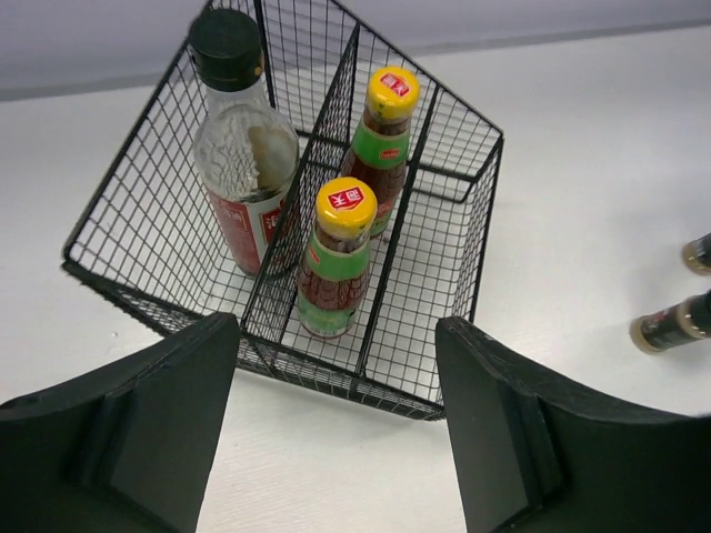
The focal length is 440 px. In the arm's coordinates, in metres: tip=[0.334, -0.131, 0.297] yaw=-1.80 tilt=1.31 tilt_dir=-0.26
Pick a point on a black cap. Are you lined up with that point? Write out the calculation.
Black cap: at (227, 51)
Going straight down, the gripper lands at: (317, 415)
Error right in the image: about -0.049 m
Error up in the image: about 0.118 m
Image right, in the arm's axes = (cos(yaw), sin(yaw)) = (cos(-1.80), sin(-1.80)) = (-0.227, -0.974)
Image up, in the arm's axes = (-sin(yaw), cos(yaw)) = (0.974, -0.227)
Move = error right * image right + error up * image up = -0.049 * (-0.227, -0.974) + 0.118 * (0.974, -0.227) = (0.126, 0.021) m
New position = tip + move = (0.334, -0.131) + (0.126, 0.021) = (0.460, -0.110) m
Distance to move = sqrt(0.126^2 + 0.021^2) = 0.128 m
Lined up (within 0.02 m)? 0.128 >= 0.02, so no
